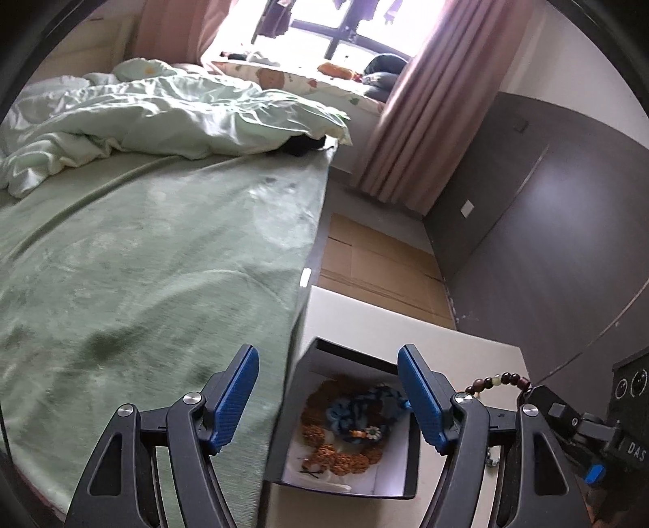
white table in frame - YES
the spot at column 358, row 440 depth (from camera) - 0.173 m
the spot at column 246, row 111 distance from lens - 0.514 m
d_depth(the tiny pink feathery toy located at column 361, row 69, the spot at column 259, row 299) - Not found
